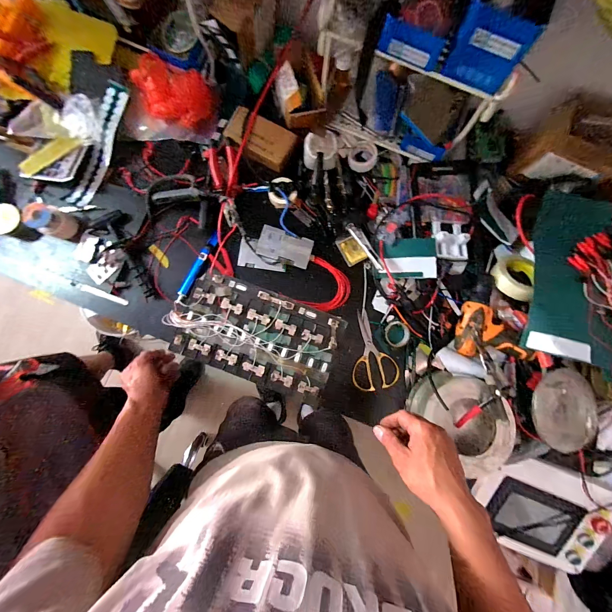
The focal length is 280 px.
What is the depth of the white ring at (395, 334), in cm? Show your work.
Opposite edges: (397, 320), (397, 348)
Actual size ≈ 6.4 cm
Size in the image = 348 - 320 = 28 px
Depth = focal length · actual size / size in the image = 280 · 6.4 / 28 = 64.0 cm
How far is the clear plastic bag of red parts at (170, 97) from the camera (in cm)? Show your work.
Opposite edges: (125, 112), (216, 112)
Actual size ≈ 20.6 cm
Size in the image = 216 - 125 = 91 px
Depth = focal length · actual size / size in the image = 280 · 20.6 / 91 = 63.4 cm
